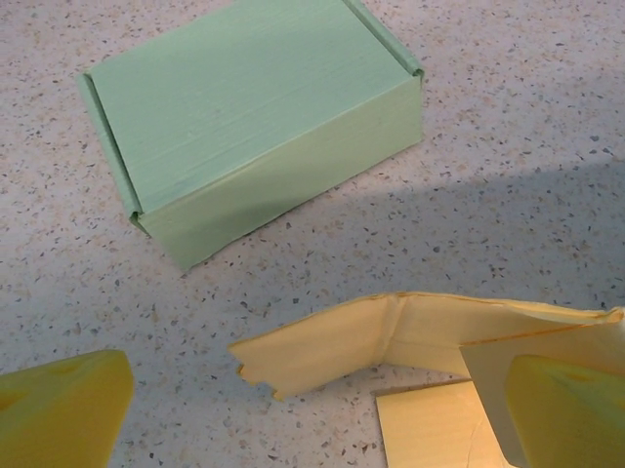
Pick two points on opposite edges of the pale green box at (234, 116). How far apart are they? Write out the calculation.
Real size ≈ 15.0 cm
Endpoints: (116, 181), (389, 32)
Apparent size = √((389 - 116)² + (181 - 32)²) = 311 px
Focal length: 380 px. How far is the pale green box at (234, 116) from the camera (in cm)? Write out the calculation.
Depth = focal length · real size / apparent size = 380 · 15.0 / 311 = 18.3 cm
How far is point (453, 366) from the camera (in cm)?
15.3
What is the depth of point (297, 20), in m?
0.200
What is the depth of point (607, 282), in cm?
17.6
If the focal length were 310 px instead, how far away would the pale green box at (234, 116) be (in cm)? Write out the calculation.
Depth = focal length · real size / apparent size = 310 · 15.0 / 311 = 15.0 cm
